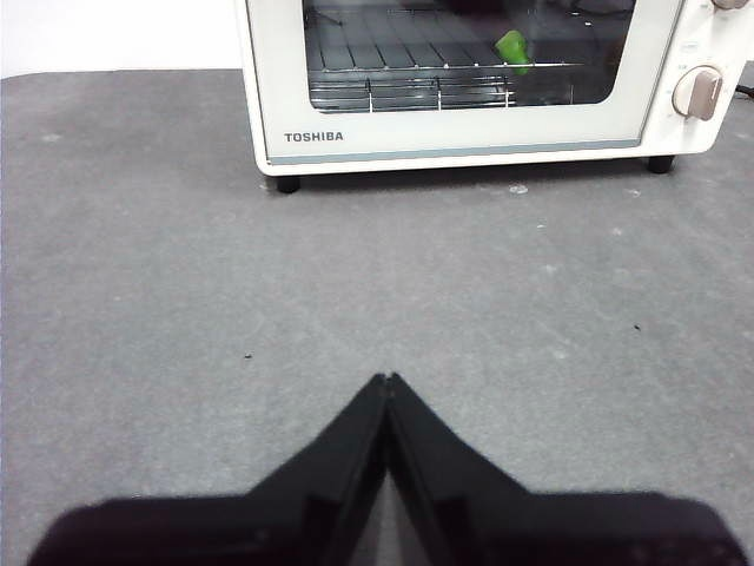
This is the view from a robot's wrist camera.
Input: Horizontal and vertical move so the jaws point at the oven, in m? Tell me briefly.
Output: Slide 0.018 m to the left and 0.070 m up.
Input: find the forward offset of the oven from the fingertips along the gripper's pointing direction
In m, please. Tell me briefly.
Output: The oven: 0.287 m.
